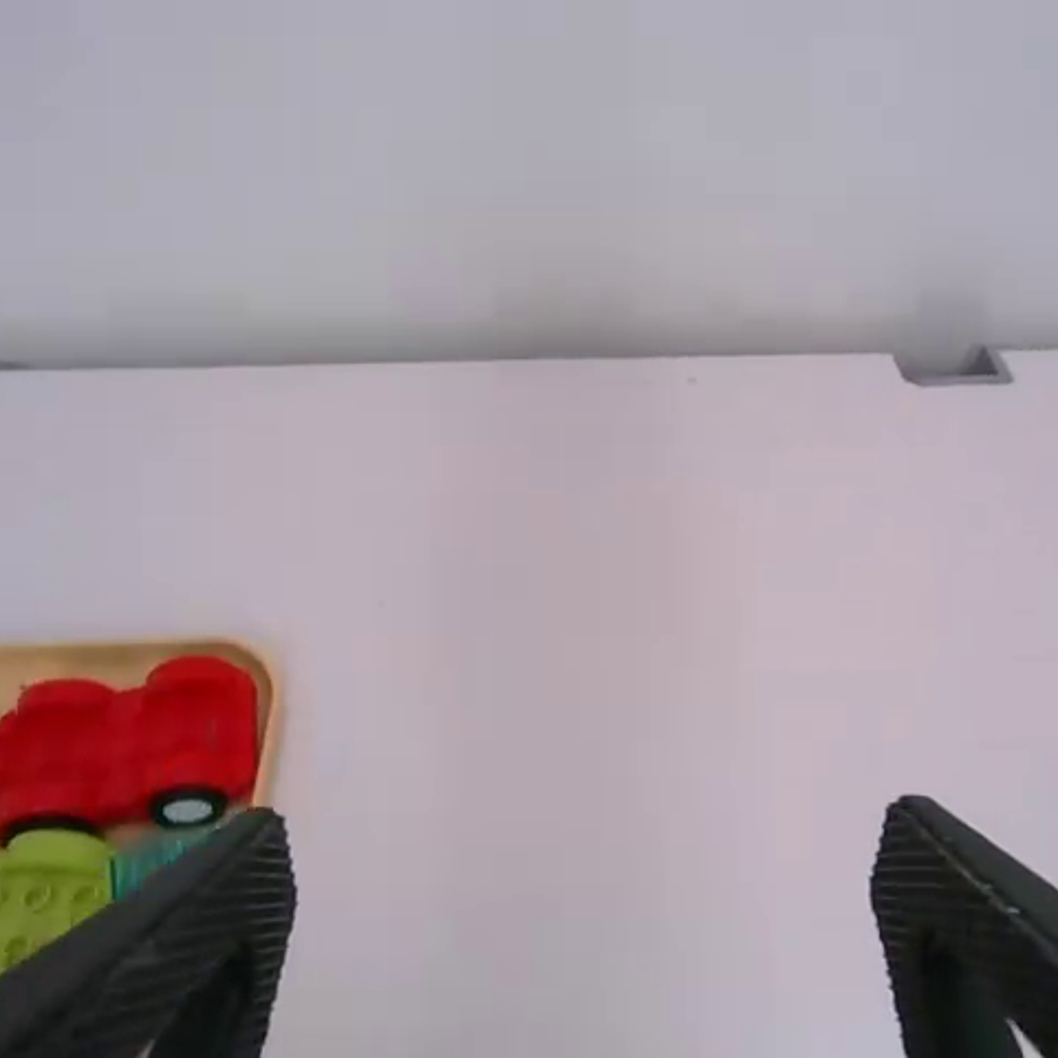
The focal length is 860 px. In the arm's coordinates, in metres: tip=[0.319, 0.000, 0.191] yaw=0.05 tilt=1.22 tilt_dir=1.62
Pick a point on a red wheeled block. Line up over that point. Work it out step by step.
Red wheeled block: pixel (126, 743)
Where the gripper would land: below the image
Offset right in the image ≈ -0.169 m
Offset up in the image ≈ 0.123 m
Image right, in the arm's axes = (cos(yaw), sin(yaw)) = (cos(0.05), sin(0.05)) = (0.999, 0.050)
Image up, in the arm's axes = (-sin(yaw), cos(yaw)) = (-0.050, 0.999)
Move = offset right × image right + offset up × image up = -0.169 × (0.999, 0.050) + 0.123 × (-0.050, 0.999) = (-0.175, 0.114) m
Goal = tip + move = (0.319, 0.000) + (-0.175, 0.114) = (0.144, 0.114) m
Distance to move = √((-0.175)² + 0.114²) = 0.209 m
Already lined up (within 0.02 m)? 0.209 ≥ 0.02, so no
